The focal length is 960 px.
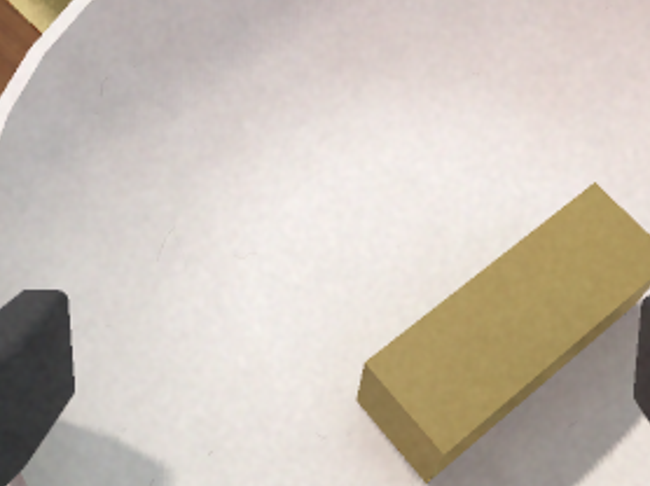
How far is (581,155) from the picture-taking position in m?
0.215

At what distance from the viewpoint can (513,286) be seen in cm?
17.8

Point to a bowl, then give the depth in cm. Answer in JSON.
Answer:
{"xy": [342, 199], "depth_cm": 21.2}

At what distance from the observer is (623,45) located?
210 millimetres

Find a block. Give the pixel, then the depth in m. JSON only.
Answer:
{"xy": [508, 330], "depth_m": 0.174}

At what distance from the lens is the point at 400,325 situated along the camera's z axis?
199 millimetres

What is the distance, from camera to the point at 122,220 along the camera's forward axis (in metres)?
0.195

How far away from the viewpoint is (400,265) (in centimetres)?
20.5

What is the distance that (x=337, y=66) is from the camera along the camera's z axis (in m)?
0.219

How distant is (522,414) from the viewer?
192 millimetres
